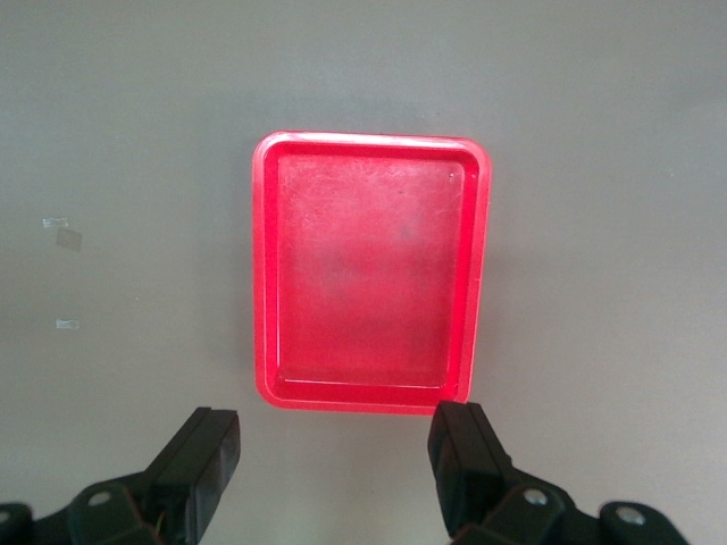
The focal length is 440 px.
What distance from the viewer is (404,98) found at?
49.5 centimetres

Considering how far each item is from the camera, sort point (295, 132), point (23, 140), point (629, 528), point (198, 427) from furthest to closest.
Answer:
point (23, 140), point (295, 132), point (198, 427), point (629, 528)

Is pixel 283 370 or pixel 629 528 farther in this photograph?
pixel 283 370

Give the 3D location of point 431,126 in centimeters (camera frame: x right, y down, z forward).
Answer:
(7.4, -16.9, 50.1)

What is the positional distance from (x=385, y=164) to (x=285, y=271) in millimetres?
176

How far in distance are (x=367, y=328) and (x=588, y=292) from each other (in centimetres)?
27.6

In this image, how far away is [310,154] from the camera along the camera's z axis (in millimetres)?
508

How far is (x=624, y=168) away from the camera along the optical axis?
504 mm

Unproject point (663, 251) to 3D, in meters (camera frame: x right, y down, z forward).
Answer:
(0.357, -0.027, 0.523)

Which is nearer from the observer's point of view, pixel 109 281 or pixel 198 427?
pixel 198 427

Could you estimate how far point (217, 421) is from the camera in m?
0.160

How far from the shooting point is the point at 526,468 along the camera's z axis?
0.593 m

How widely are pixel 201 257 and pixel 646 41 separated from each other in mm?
564

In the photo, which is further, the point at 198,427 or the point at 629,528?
the point at 198,427

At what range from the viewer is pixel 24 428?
599 millimetres

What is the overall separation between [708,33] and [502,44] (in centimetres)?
22.0

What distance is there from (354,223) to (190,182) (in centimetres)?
20.2

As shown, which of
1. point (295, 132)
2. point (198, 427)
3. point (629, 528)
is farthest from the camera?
point (295, 132)

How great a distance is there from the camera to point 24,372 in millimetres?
581

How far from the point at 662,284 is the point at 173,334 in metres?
0.615

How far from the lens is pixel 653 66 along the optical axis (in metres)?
0.480

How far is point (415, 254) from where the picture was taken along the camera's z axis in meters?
0.531

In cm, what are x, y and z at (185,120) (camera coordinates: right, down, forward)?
(-21.0, -17.8, 50.7)
